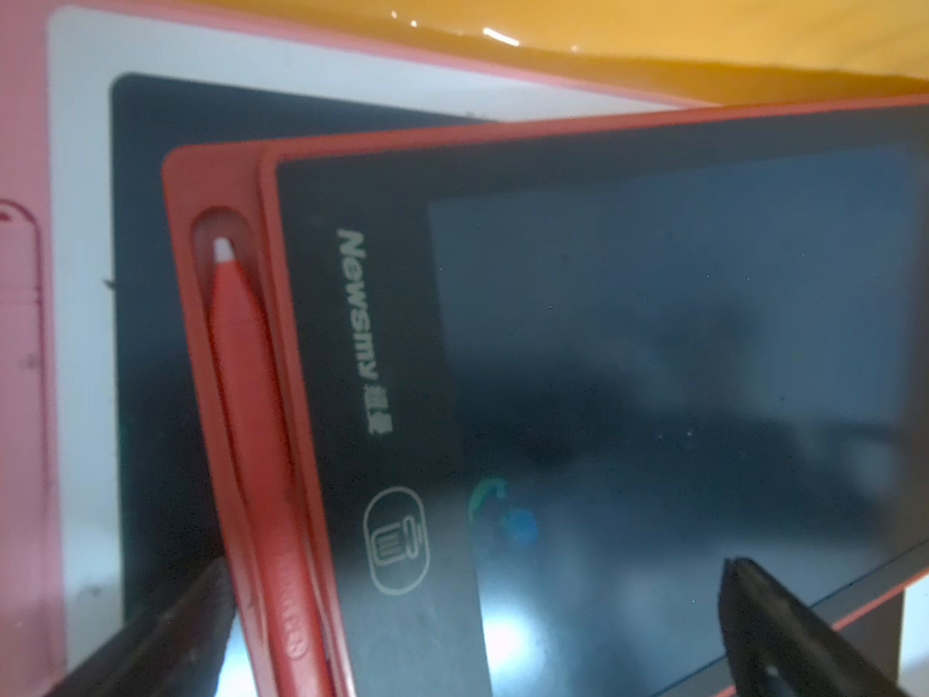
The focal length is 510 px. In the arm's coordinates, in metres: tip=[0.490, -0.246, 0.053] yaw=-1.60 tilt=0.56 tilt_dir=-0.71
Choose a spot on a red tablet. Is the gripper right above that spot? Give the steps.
Red tablet: at (576, 357)
Going straight down, the gripper lands at: (466, 559)
Offset right in the image: about 0.027 m
Offset up in the image: about 0.036 m
Image right, in the arm's axes = (cos(yaw), sin(yaw)) = (cos(-1.60), sin(-1.60)) = (-0.029, -1.000)
Image up, in the arm's axes = (-sin(yaw), cos(yaw)) = (1.000, -0.029)
Move = offset right * image right + offset up * image up = 0.027 * (-0.029, -1.000) + 0.036 * (1.000, -0.029) = (0.035, -0.028) m
Target = tip + move = (0.490, -0.246) + (0.035, -0.028) = (0.525, -0.274) m
Distance to move = sqrt(0.035^2 + (-0.028)^2) = 0.045 m
Lined up (within 0.02 m)? 0.045 >= 0.02, so no
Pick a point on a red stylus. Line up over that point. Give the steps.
Red stylus: at (239, 319)
Going straight down, the gripper lands at: (466, 559)
Offset right in the image: about -0.040 m
Offset up in the image: about 0.046 m
Image right, in the arm's axes = (cos(yaw), sin(yaw)) = (cos(-1.60), sin(-1.60)) = (-0.029, -1.000)
Image up, in the arm's axes = (-sin(yaw), cos(yaw)) = (1.000, -0.029)
Move = offset right * image right + offset up * image up = -0.040 * (-0.029, -1.000) + 0.046 * (1.000, -0.029) = (0.047, 0.039) m
Target = tip + move = (0.490, -0.246) + (0.047, 0.039) = (0.537, -0.207) m
Distance to move = sqrt(0.047^2 + 0.039^2) = 0.061 m
Already lined up (within 0.02 m)? 0.061 >= 0.02, so no
